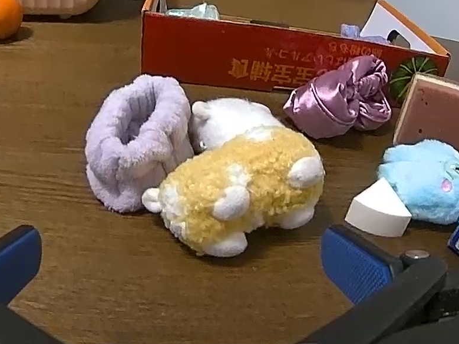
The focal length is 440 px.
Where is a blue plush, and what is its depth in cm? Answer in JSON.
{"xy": [428, 179], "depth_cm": 27.9}
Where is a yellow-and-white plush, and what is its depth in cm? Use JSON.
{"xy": [237, 192], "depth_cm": 22.8}
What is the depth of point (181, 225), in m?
0.236
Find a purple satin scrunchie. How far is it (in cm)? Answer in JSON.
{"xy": [339, 105], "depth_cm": 34.1}
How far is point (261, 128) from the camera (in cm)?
27.2
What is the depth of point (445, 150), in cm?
30.6
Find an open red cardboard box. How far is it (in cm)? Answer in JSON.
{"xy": [279, 39], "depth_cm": 40.9}
